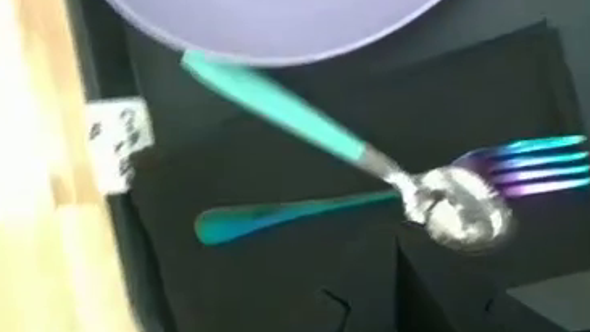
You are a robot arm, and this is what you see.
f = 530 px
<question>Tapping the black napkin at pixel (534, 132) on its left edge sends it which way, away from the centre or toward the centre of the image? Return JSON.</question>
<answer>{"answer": "away from the centre"}</answer>
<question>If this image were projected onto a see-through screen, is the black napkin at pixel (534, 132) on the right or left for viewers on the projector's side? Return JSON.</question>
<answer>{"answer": "right"}</answer>
